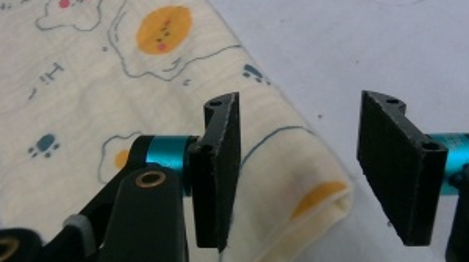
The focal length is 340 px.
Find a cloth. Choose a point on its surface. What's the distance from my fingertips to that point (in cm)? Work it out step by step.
Where the fingertips would meet: at (292, 127), depth ≈ 11.2 cm
Cloth: at (103, 49), depth ≈ 21.1 cm
Forward = object depth − fingertip depth = 21.1 − 11.2 = 9.9 cm
Right of the fingertips ≈ -11.0 cm
Down from the fingertips ≈ -4.3 cm
Distance = √(forward² + right² + down²) = √(9.9² + (-11.0)² + (-4.3)²) = 15.4 cm
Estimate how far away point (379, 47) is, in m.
0.171
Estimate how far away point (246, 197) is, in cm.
13.7
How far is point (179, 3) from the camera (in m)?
0.213
